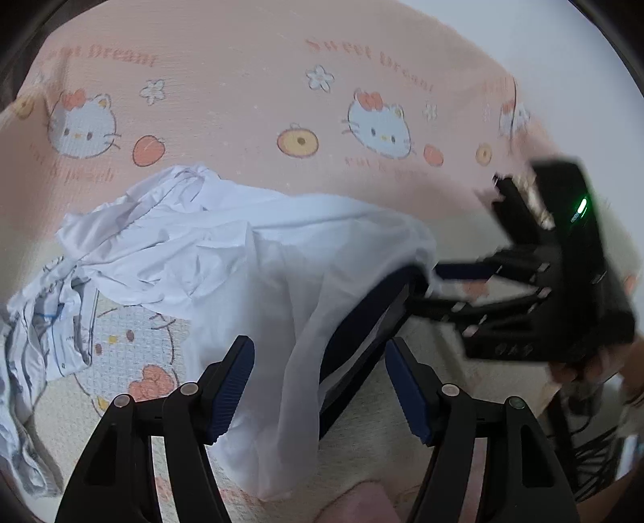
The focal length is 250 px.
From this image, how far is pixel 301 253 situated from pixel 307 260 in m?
0.010

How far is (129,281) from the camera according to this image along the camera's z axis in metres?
0.196

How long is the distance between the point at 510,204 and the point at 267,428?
0.530m

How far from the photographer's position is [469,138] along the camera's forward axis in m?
0.522

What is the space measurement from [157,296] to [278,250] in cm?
12.6

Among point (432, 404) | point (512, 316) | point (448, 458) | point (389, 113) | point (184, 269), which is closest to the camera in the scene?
point (448, 458)

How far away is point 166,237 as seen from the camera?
0.224 meters

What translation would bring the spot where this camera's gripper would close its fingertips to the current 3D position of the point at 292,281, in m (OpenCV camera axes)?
(-0.023, -0.028, 0.091)

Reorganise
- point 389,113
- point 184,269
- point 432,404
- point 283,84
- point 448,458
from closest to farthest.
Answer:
1. point 448,458
2. point 432,404
3. point 184,269
4. point 283,84
5. point 389,113

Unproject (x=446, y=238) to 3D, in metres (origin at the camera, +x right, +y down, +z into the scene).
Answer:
(0.194, -0.054, 0.338)

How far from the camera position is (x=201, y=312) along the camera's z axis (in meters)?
0.195

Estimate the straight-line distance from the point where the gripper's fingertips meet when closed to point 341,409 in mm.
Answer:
84

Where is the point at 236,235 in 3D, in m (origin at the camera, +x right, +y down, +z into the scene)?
(-0.080, -0.038, 0.233)

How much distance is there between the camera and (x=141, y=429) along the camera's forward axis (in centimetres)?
5.6

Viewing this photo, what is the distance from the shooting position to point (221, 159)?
1.087 feet

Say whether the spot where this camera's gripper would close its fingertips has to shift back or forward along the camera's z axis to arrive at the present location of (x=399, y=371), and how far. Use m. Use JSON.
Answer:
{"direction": "back", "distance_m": 0.035}

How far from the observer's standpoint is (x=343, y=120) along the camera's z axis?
38.3 cm

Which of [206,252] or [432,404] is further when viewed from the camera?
[206,252]

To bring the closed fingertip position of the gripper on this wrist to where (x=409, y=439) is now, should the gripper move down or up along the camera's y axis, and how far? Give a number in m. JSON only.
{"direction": "down", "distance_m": 0.104}

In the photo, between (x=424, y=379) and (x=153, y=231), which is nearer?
(x=424, y=379)

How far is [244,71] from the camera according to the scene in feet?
1.000

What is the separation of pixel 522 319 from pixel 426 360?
0.417 ft

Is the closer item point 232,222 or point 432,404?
point 432,404

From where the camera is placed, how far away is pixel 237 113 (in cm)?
33.7

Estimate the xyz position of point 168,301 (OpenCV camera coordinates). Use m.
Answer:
(-0.137, 0.026, 0.196)

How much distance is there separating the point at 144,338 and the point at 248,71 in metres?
0.426

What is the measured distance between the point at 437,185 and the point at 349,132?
0.212 metres
